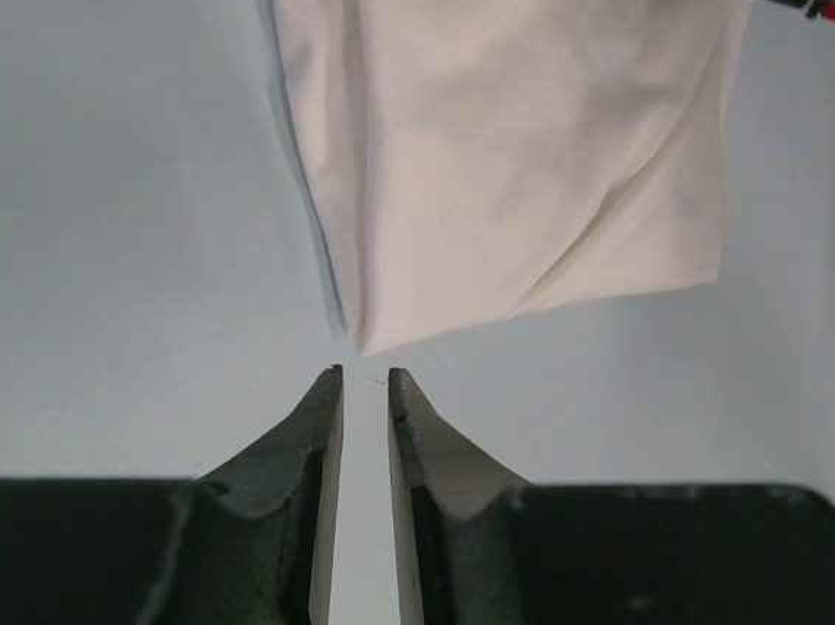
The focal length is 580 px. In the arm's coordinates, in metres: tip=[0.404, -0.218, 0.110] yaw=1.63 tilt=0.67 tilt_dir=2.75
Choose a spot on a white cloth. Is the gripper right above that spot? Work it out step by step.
White cloth: pixel (507, 118)
Going straight down, the gripper lands at: (291, 296)
Error right in the image ≈ 0.079 m
Error up in the image ≈ 0.068 m
Image right, in the arm's axes = (cos(yaw), sin(yaw)) = (cos(1.63), sin(1.63)) = (-0.059, 0.998)
Image up, in the arm's axes = (-sin(yaw), cos(yaw)) = (-0.998, -0.059)
Move = error right × image right + error up × image up = 0.079 × (-0.059, 0.998) + 0.068 × (-0.998, -0.059) = (-0.073, 0.075) m
New position = tip + move = (0.404, -0.218) + (-0.073, 0.075) = (0.331, -0.143) m
Length of the move = √((-0.073)² + 0.075²) = 0.105 m
Lined up (within 0.02 m)? 0.105 ≥ 0.02, so no
